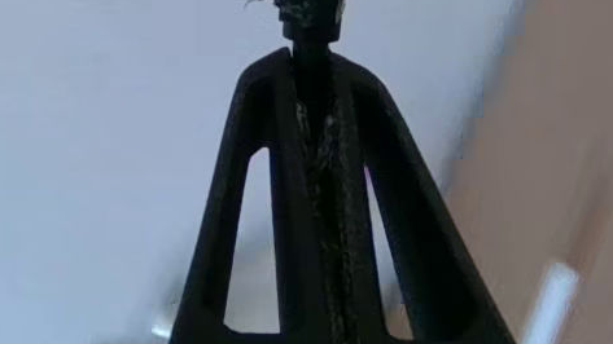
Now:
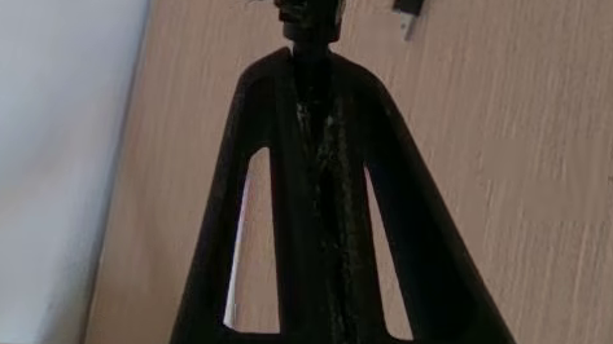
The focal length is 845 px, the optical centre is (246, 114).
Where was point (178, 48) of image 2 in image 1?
[525, 110]
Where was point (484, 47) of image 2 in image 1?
out of view
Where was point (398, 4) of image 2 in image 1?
out of view
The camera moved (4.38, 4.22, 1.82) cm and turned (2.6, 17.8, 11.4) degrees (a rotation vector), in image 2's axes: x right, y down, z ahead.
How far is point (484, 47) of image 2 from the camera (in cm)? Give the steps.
Same point in image 1: out of view, so can't triangulate
Depth by eye: about 36.1 cm
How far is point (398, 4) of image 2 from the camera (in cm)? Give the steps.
Same point in image 1: out of view, so can't triangulate
Depth by eye: about 38.7 cm
